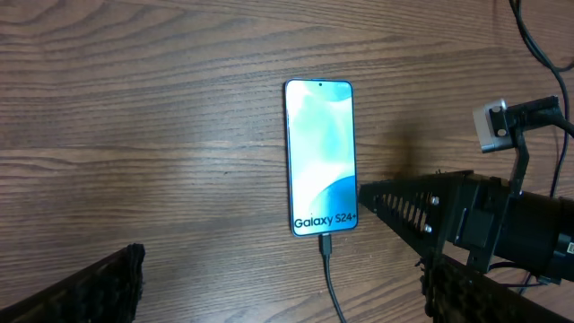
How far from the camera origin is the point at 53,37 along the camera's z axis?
230mm

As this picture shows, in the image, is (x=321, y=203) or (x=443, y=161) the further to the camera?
(x=443, y=161)

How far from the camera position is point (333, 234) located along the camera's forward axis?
1.023 feet

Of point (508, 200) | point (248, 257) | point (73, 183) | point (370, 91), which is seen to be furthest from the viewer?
point (370, 91)

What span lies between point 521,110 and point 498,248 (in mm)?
103

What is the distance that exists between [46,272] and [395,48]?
0.40m

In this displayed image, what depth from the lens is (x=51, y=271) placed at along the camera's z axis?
0.23 metres

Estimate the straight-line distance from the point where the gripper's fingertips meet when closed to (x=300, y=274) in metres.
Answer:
0.22

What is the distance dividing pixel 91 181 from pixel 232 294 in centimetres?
16.1

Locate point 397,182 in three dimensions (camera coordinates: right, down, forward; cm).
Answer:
(8.8, 1.6, 23.3)

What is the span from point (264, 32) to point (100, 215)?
0.22 meters

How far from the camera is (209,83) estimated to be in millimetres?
269

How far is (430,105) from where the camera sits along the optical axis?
13.98 inches

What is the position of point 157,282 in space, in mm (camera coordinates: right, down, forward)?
(-115, 106, 256)

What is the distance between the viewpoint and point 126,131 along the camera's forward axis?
24.7 centimetres

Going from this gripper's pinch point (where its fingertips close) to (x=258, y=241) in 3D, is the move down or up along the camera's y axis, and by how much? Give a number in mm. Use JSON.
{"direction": "down", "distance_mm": 44}

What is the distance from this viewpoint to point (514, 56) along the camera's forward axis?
0.40 metres

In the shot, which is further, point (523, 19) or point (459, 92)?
point (523, 19)

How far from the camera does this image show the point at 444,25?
36.2cm

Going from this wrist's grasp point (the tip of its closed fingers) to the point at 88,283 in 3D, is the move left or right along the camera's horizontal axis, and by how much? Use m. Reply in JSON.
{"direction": "left", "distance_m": 0.048}

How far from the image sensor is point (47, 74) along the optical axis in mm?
229

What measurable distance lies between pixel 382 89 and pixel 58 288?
1.083ft

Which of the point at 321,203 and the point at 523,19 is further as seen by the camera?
the point at 523,19

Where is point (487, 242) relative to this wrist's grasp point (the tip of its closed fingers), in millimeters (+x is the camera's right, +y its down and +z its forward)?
(140, 22, 106)

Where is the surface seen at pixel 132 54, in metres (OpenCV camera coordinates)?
(-0.133, -0.093, 0.248)

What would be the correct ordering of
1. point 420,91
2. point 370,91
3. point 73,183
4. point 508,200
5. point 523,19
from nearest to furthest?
point 508,200 < point 73,183 < point 370,91 < point 420,91 < point 523,19

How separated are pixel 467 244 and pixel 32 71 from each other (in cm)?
35.3
